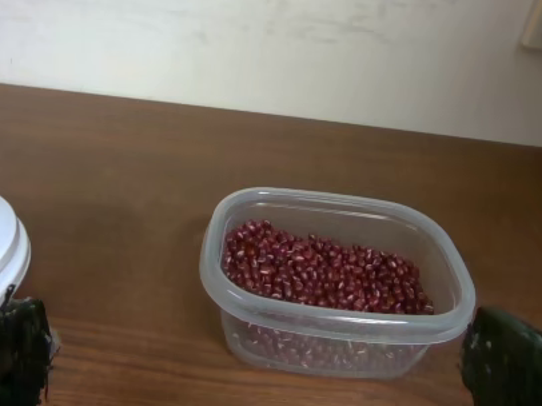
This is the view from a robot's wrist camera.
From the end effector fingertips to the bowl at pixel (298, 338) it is 0.160 metres.
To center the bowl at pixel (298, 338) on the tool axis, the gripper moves 0.019 metres to the right and 0.117 metres down.
